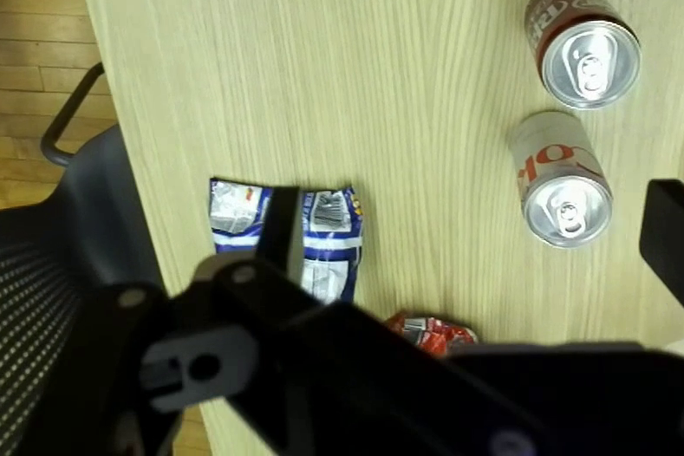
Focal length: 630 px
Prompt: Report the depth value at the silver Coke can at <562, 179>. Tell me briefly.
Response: The depth is 39.4 cm.

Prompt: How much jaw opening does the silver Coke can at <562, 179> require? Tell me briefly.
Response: Close to 5.4 cm.

